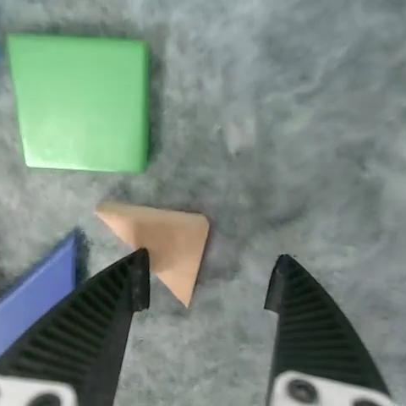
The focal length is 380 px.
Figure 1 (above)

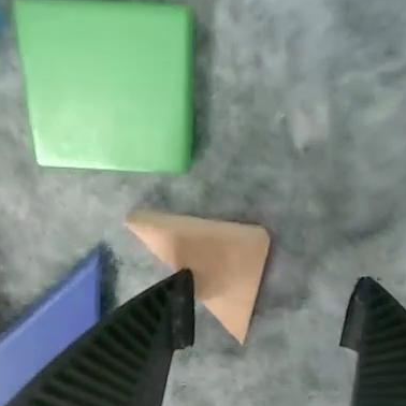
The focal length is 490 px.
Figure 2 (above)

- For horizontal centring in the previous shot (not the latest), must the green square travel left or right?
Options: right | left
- right
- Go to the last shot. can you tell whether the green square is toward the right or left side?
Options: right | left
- left
